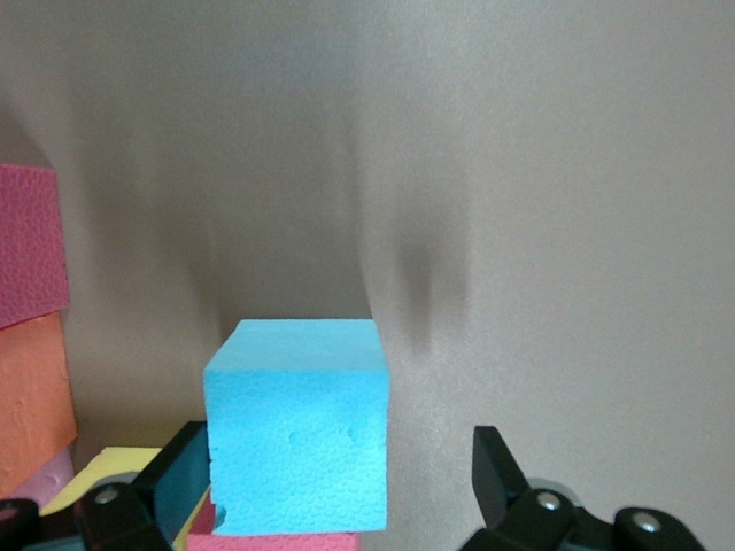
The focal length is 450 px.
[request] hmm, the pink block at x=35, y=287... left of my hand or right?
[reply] left
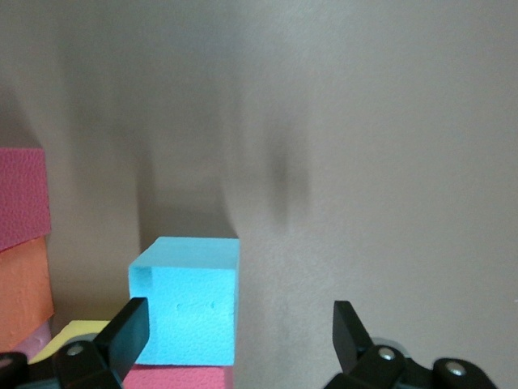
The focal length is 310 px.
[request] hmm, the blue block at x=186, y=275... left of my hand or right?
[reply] left
